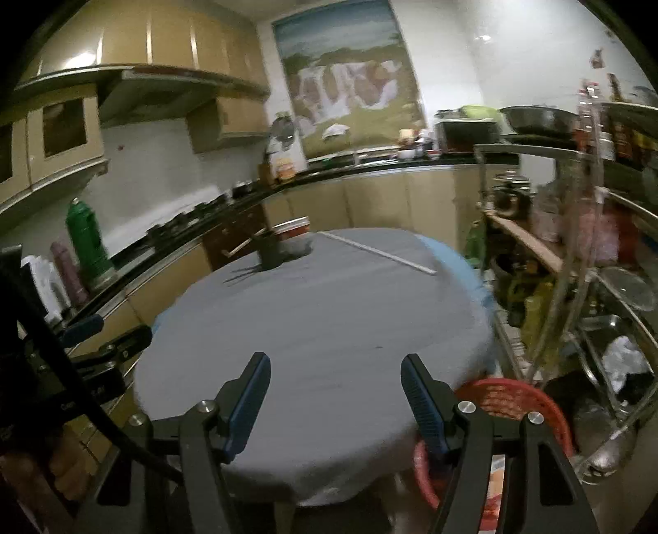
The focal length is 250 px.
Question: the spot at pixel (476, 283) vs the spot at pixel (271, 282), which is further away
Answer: spot at pixel (271, 282)

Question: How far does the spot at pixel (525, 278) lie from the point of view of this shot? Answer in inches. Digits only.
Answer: 28.5

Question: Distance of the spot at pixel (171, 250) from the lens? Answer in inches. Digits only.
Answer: 31.7

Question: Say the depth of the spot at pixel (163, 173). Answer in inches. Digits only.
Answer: 49.1

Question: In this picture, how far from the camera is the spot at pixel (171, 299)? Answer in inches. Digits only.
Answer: 31.5

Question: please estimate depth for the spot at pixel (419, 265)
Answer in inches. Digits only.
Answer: 22.6

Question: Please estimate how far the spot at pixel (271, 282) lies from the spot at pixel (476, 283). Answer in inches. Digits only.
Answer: 20.2

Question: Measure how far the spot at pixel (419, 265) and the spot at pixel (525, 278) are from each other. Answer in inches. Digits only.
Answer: 20.3

